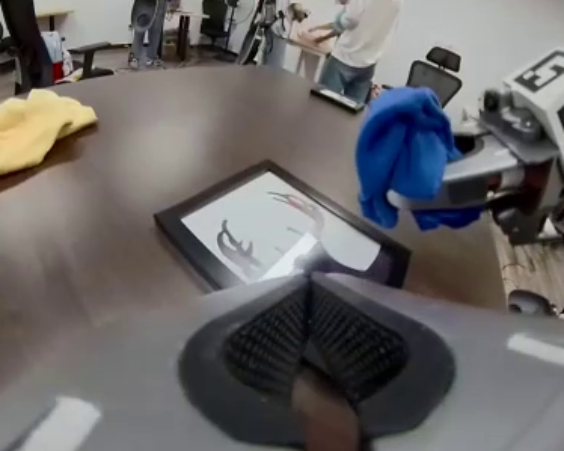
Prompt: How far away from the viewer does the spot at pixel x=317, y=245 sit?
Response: ~0.21 m

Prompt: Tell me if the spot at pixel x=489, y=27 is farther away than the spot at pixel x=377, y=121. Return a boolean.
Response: True

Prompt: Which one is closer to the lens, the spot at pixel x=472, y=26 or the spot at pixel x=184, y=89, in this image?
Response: The spot at pixel x=184, y=89

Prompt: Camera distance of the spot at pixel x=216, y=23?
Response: ~2.99 m

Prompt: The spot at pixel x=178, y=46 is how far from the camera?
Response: ~2.77 m

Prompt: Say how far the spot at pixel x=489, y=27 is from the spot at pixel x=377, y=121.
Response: ~3.30 m

